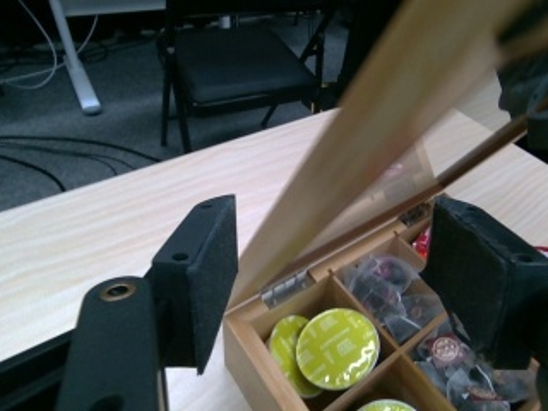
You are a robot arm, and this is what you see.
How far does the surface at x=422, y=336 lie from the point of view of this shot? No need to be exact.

23 centimeters

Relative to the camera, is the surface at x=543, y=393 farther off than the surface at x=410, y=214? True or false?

false

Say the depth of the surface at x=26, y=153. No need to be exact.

140 centimeters

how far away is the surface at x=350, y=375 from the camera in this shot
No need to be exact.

22 centimeters

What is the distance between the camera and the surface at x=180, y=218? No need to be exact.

39 centimeters

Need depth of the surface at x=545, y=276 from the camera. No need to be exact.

7 centimeters

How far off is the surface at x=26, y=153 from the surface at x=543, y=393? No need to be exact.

164 centimeters

